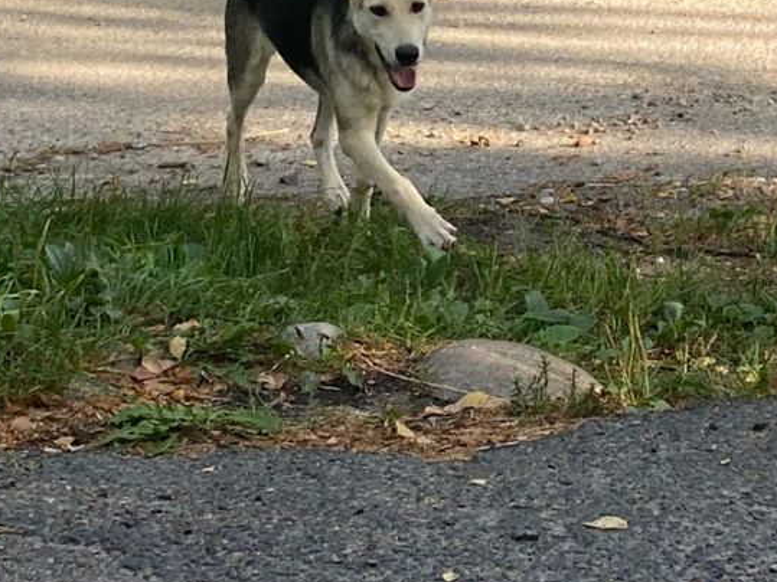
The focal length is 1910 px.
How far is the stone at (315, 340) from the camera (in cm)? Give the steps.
Opposite edges: (285, 341), (341, 333)
Physical size: about 14.7 cm
Size in pixels = sqrt((341 - 285)^2 + (341 - 333)^2) = 57 px
Distance = focal length * physical size / size in pixels = 1910 * 14.7 / 57 = 492.6 cm
